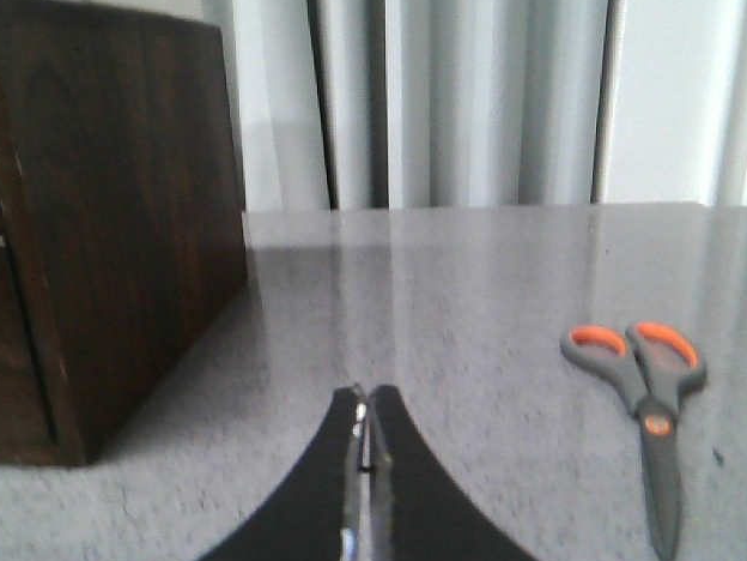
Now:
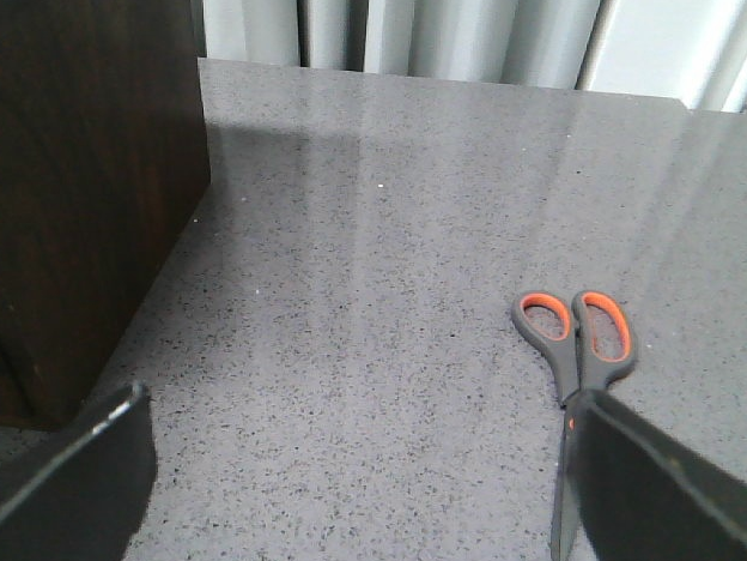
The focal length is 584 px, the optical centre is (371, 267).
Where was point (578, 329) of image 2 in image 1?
[636, 350]
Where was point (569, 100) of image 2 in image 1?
[587, 210]
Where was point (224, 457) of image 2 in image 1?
[256, 479]
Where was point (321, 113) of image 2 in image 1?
[351, 233]
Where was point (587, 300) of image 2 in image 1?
[640, 328]
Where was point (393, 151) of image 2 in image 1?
[421, 251]
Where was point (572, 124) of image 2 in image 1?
[593, 223]
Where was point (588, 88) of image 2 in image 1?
[602, 201]
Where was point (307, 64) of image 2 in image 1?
[336, 207]
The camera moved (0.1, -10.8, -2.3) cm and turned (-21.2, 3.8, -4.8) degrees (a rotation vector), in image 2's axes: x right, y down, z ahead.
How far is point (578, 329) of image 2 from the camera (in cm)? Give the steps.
Same point in image 1: (636, 350)
Lens distortion: small
With the camera's turn undone = (636, 350) rotated by (21.2, -3.8, 4.8) degrees = (594, 152)
Parallax in y = 152 − 329 = -177 px
Pixels from centre = 152 − 267 = -115 px
Depth = (focal length × move down − pixels from centre × move ahead) / parallax = (584 × (-10.8) − (-115) × (-2.3)) / (-177) = (-6307.2 − 264.5) / (-177) = -6571.7 / (-177) = 37.1 cm
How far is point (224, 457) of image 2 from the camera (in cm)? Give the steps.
Same point in image 1: (256, 479)
Lens distortion: small
With the camera's turn undone = (256, 479) rotated by (21.2, -3.8, 4.8) degrees = (215, 245)
Parallax in y = 245 − 457 = -212 px
Pixels from centre = 245 − 267 = -22 px
Depth = (focal length × move down − pixels from centre × move ahead) / parallax = (584 × (-10.8) − (-22) × (-2.3)) / (-212) = (-6307.2 − 50.6) / (-212) = -6357.8 / (-212) = 30.0 cm
